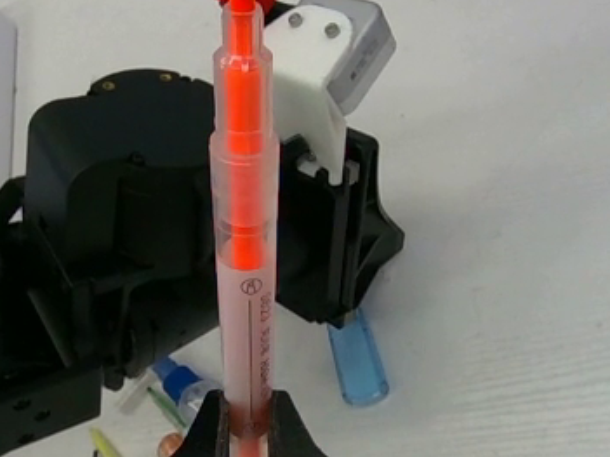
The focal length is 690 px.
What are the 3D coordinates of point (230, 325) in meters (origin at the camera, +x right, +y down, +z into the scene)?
(-0.013, 0.017, 0.118)

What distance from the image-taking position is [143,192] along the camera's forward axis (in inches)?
8.64

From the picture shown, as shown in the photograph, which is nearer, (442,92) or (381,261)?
(381,261)

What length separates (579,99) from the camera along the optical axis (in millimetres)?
430

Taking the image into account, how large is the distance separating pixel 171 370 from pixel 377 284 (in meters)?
0.142

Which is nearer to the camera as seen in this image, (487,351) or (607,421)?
(607,421)

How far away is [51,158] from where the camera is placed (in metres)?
0.211

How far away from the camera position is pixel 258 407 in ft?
0.426

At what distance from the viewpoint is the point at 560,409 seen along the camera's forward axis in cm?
36.4

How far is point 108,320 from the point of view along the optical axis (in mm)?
242

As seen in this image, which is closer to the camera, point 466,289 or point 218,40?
point 466,289

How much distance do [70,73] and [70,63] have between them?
1.1cm

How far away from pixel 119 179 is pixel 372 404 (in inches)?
9.39

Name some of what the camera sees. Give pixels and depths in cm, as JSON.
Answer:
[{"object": "thin orange pen", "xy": [242, 193], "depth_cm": 10.2}]

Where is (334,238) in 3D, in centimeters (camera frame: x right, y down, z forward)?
(1.3, 0.5, 31.9)

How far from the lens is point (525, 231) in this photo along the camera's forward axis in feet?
1.342

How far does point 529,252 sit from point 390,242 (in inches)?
3.24

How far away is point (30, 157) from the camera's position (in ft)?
0.729
